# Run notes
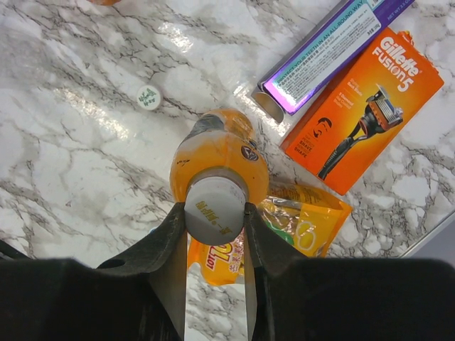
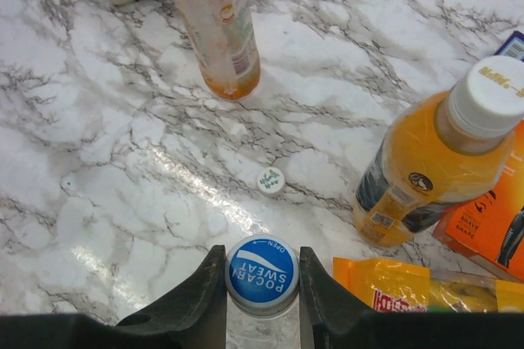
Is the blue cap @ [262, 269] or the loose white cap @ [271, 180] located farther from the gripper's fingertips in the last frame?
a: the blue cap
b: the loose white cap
b
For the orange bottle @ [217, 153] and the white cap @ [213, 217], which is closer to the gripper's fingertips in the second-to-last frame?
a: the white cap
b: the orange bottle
a
